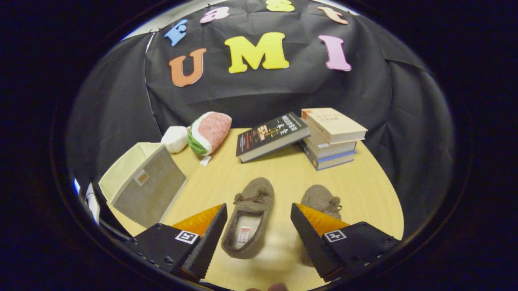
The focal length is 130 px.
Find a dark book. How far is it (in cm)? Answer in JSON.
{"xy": [271, 135], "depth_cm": 44.2}
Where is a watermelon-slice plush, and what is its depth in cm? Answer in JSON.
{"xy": [209, 132], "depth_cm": 48.1}
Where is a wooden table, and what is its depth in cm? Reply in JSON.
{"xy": [364, 182], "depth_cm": 29.6}
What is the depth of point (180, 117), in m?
0.82
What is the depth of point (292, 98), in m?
0.67
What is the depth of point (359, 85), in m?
0.53
